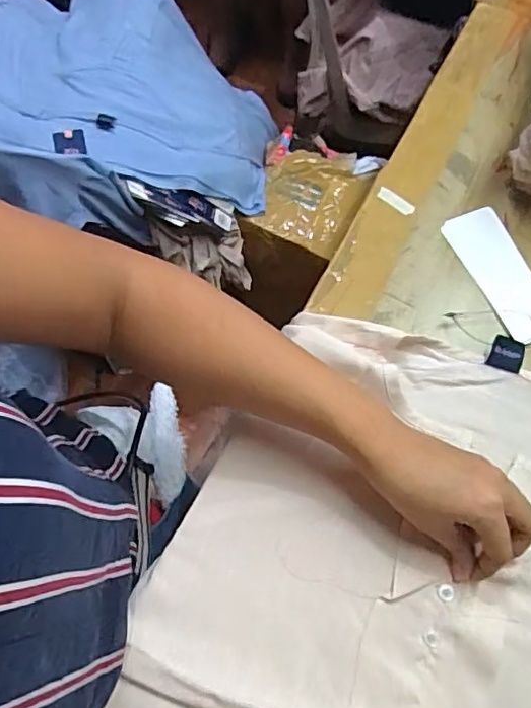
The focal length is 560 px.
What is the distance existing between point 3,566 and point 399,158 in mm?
447

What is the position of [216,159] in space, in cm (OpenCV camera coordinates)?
(-8.1, -32.4, 94.6)

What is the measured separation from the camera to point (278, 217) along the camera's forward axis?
1040mm

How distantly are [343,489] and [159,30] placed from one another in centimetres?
88.7

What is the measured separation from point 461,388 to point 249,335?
0.588ft

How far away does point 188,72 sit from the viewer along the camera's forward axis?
3.273 feet

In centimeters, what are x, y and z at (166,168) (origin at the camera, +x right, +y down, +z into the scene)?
(-15.5, -28.8, 88.3)

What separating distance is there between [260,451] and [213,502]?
0.155 ft

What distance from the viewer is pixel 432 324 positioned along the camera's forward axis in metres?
0.445

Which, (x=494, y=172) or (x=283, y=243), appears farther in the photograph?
(x=283, y=243)

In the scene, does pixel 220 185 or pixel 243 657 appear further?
pixel 220 185

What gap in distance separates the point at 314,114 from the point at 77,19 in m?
0.485

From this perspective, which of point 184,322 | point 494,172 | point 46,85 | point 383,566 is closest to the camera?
point 184,322

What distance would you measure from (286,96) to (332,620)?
1.686 m

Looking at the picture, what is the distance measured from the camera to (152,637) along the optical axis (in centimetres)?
34.9

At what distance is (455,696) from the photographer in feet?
1.106

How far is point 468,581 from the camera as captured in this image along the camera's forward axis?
356 millimetres

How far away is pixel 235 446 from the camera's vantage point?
0.400 meters

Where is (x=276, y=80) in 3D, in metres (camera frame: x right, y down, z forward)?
(0.035, -0.848, 1.758)

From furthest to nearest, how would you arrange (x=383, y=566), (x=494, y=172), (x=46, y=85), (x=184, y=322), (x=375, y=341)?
(x=46, y=85)
(x=494, y=172)
(x=375, y=341)
(x=383, y=566)
(x=184, y=322)

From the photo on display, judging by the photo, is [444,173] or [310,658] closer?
[310,658]

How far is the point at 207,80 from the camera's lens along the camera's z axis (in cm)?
108.6

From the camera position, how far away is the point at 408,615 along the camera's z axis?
1.173 ft
